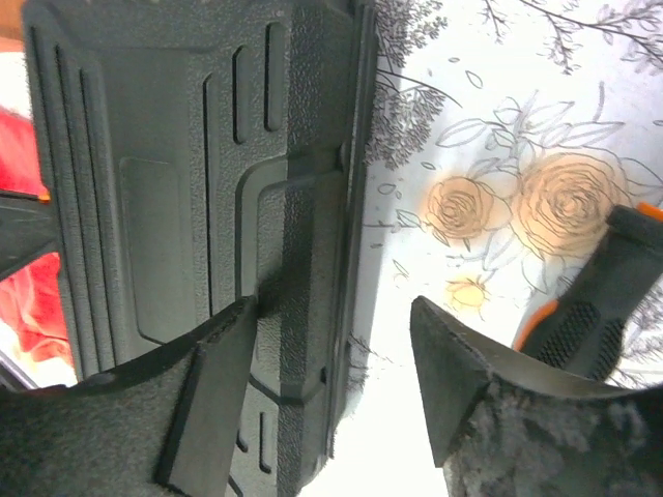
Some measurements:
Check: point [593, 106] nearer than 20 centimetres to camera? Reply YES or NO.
YES
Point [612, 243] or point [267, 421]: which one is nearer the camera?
point [612, 243]
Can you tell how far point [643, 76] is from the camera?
12.9 centimetres
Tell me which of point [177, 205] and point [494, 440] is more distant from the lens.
point [177, 205]
